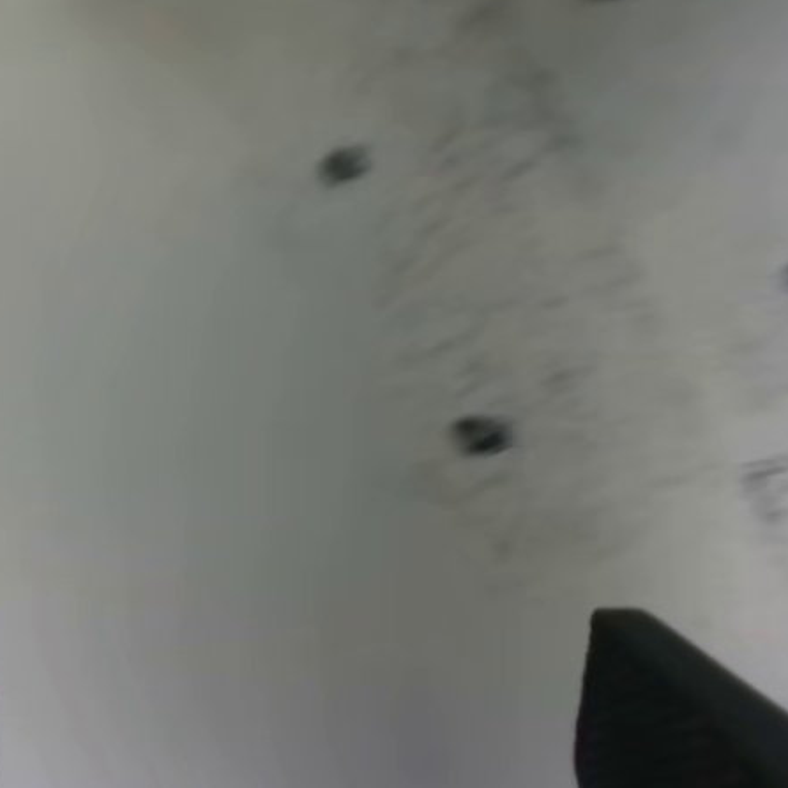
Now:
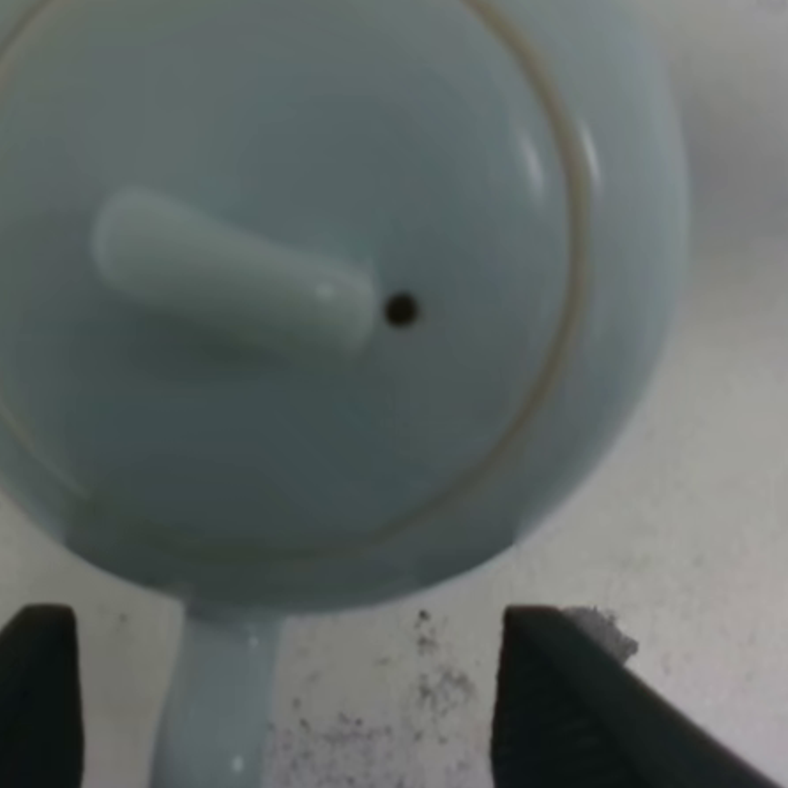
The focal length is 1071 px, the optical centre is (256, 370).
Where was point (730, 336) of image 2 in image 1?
out of view
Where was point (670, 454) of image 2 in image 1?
out of view
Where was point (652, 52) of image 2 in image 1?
out of view
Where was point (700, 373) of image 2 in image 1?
out of view
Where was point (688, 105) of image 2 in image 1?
out of view
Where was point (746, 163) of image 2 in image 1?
out of view
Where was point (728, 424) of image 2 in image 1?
out of view
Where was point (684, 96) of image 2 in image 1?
out of view
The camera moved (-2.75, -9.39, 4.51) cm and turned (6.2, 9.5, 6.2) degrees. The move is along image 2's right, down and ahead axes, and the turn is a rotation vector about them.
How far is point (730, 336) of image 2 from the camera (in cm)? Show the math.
In image 1: out of view, so can't triangulate
Depth ~ 15.2 cm
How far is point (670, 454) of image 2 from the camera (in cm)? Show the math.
In image 1: out of view, so can't triangulate
Depth ~ 15.6 cm
